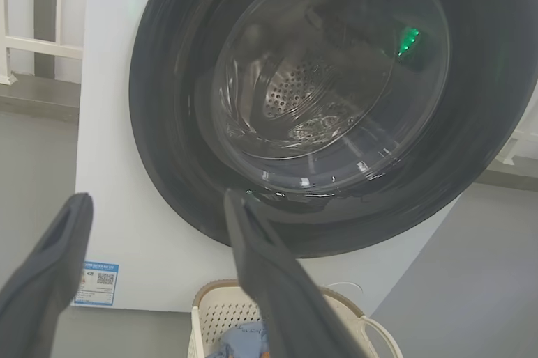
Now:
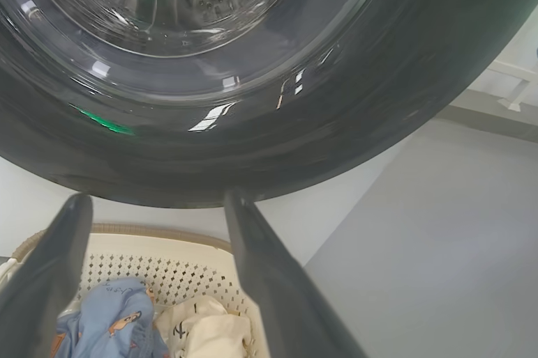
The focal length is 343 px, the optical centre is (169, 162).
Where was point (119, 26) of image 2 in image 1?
[268, 146]
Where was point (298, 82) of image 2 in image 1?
[386, 178]
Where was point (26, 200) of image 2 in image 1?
[187, 259]
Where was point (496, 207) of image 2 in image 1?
[510, 251]
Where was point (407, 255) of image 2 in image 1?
[447, 296]
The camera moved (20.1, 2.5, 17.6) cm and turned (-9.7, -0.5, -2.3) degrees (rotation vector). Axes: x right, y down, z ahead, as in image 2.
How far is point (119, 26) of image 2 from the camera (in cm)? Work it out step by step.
In image 1: (268, 146)
Lens distortion: small
Corrected for the turn = (268, 146) rotated by (9.7, 0.5, 2.3) degrees = (275, 91)
Parallax in x = 275 - 119 = 156 px
Pixels from centre = 275 - 169 = 106 px
Depth = (focal length * move right - pixels from centre * move ahead) / parallax = (343 * 20.1 - 106 * 17.6) / 156 = (6894.3 - 1865.6) / 156 = 5028.7 / 156 = 32.2 cm
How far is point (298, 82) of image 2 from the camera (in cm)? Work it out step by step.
In image 1: (386, 178)
Lens distortion: small
Corrected for the turn = (386, 178) rotated by (9.7, 0.5, 2.3) degrees = (392, 129)
Parallax in x = 392 - 298 = 94 px
Pixels from centre = 392 - 169 = 223 px
Depth = (focal length * move right - pixels from centre * move ahead) / parallax = (343 * 20.1 - 223 * 17.6) / 94 = (6894.3 - 3924.8) / 94 = 2969.5 / 94 = 31.6 cm
